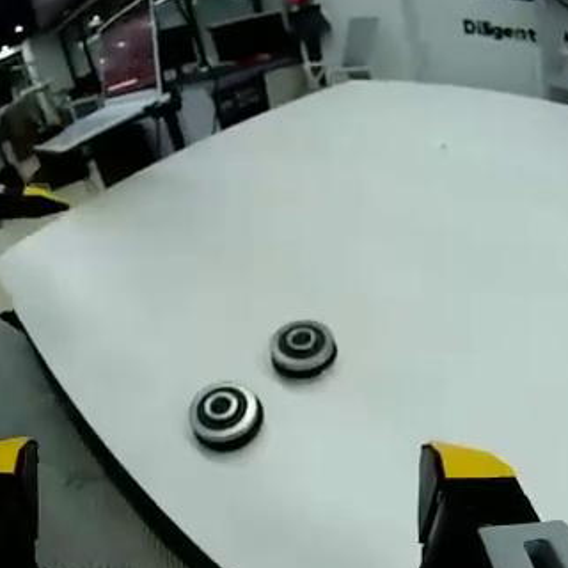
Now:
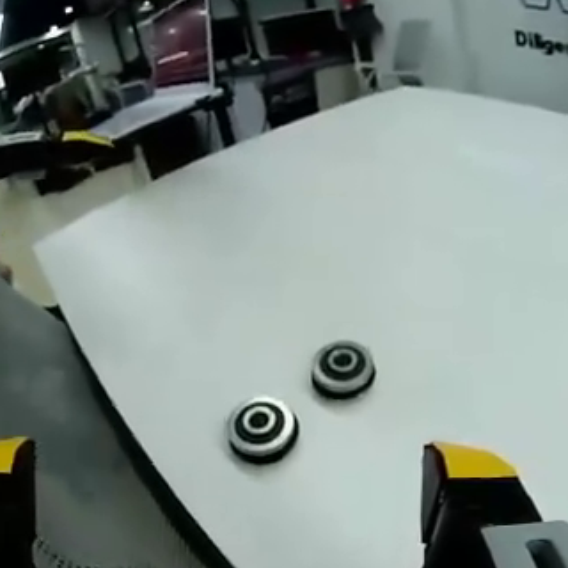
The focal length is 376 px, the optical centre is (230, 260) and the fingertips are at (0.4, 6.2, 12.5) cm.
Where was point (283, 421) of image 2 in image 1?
[245, 405]
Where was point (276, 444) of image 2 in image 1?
[239, 429]
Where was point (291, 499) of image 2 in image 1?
[261, 484]
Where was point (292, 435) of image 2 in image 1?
[255, 419]
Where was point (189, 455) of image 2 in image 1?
[151, 445]
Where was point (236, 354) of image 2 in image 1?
[194, 342]
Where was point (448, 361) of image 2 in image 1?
[411, 335]
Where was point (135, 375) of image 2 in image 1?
[93, 372]
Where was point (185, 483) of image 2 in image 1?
[149, 474]
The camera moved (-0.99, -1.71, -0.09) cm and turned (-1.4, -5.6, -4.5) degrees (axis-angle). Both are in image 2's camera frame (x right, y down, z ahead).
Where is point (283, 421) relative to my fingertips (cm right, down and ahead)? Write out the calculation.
Match in image 1: (245, 405)
Lens distortion: too large to triangulate
Estimated depth ≈ 20.9 cm
Right of the camera ≈ 3.2 cm
Down from the camera ≈ 9.6 cm
From the fingertips = (right, down, depth) - fingertips = (3.2, 9.6, 20.9) - (0.4, 6.2, 12.5) = (2.8, 3.4, 8.4) cm
Would closing now pinch that exact spot? no
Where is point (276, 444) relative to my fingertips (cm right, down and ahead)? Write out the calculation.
Match in image 1: (239, 429)
Lens distortion: too large to triangulate
Estimated depth ≈ 19.7 cm
Right of the camera ≈ 2.6 cm
Down from the camera ≈ 10.6 cm
From the fingertips = (right, down, depth) - fingertips = (2.6, 10.6, 19.7) - (0.4, 6.2, 12.5) = (2.2, 4.4, 7.2) cm
Would closing now pinch that exact spot? no
